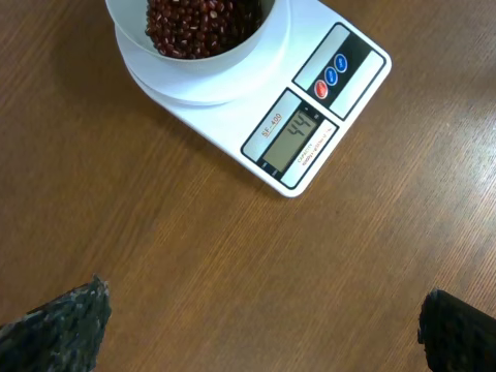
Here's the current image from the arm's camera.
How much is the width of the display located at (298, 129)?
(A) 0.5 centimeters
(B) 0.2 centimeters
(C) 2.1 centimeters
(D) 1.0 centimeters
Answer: C
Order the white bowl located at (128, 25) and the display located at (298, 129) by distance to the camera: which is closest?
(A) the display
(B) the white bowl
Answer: B
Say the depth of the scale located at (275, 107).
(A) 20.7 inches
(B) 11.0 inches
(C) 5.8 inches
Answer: B
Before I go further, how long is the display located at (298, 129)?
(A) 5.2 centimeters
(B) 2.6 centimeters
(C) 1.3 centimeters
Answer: A
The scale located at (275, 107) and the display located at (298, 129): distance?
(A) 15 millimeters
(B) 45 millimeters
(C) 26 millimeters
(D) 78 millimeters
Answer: C
